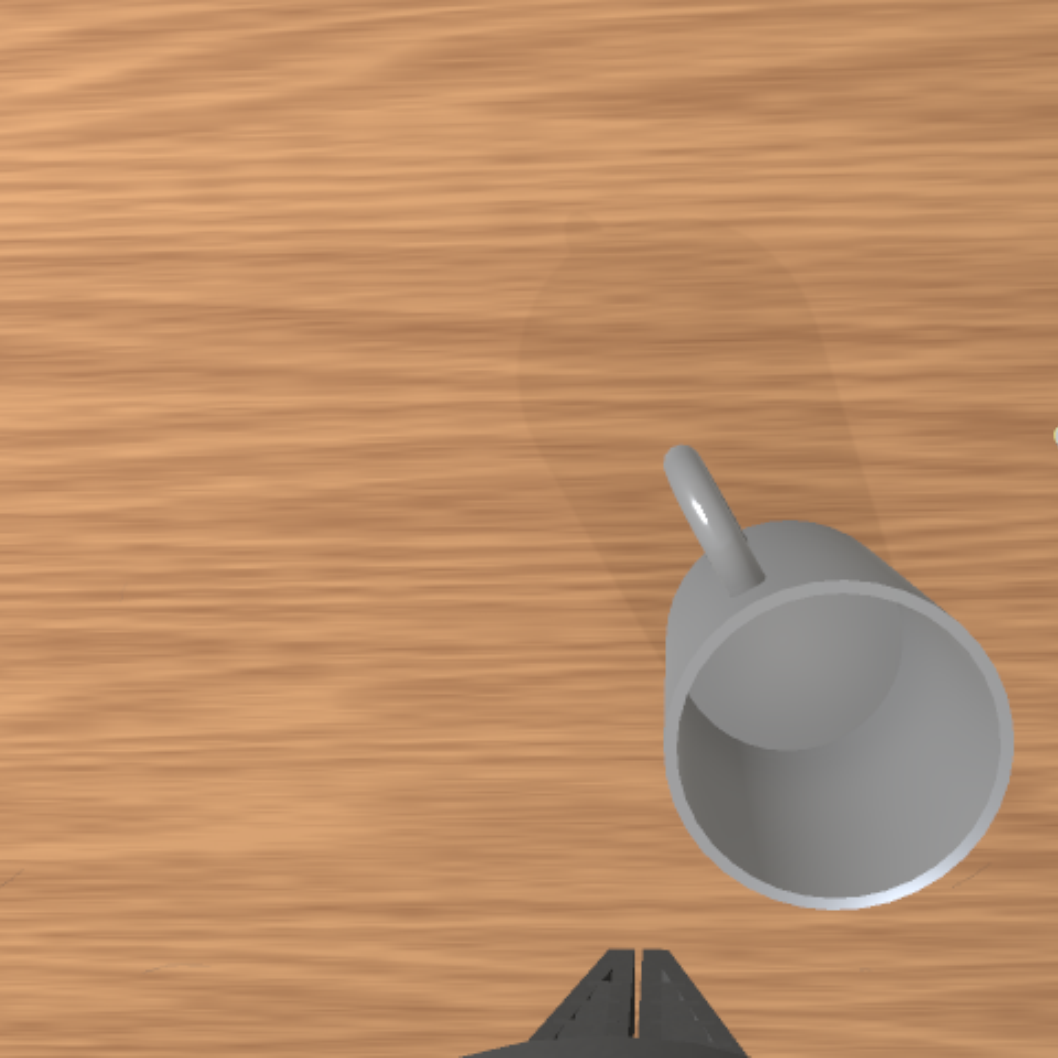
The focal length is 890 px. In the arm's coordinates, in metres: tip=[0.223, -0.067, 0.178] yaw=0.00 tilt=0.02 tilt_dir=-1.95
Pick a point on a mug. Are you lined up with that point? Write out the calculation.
Mug: pixel (823, 713)
Spot straight below the gripper: (658, 624)
Error right in the image ≈ 0.054 m
Error up in the image ≈ -0.028 m
Image right, in the arm's axes = (cos(yaw), sin(yaw)) = (cos(0.00), sin(0.00)) = (1.000, 0.000)
Image up, in the arm's axes = (-sin(yaw), cos(yaw)) = (0.000, 1.000)
Move = error right × image right + error up × image up = 0.054 × (1.000, 0.000) + (-0.028) × (0.000, 1.000) = (0.054, -0.028) m
Target = tip + move = (0.223, -0.067) + (0.054, -0.028) = (0.277, -0.095) m
Length of the move = √(0.054² + (-0.028)²) = 0.061 m
Lined up (within 0.02 m)? 0.061 ≥ 0.02, so no
